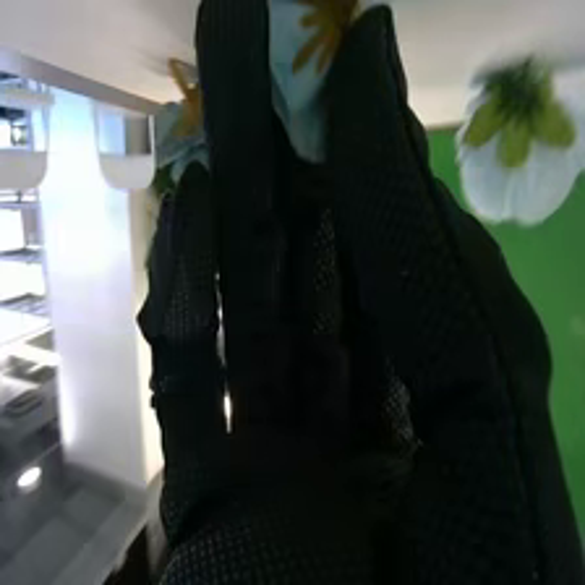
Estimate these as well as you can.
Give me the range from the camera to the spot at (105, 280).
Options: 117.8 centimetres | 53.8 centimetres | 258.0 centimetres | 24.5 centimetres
258.0 centimetres
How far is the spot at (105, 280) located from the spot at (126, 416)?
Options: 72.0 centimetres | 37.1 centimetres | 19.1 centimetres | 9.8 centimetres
72.0 centimetres
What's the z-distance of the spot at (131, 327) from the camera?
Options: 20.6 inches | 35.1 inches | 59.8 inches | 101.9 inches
101.9 inches
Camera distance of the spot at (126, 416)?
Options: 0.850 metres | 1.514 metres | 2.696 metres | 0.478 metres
2.696 metres
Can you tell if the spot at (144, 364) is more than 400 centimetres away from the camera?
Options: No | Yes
No
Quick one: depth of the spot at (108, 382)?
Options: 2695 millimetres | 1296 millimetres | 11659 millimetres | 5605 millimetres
2695 millimetres
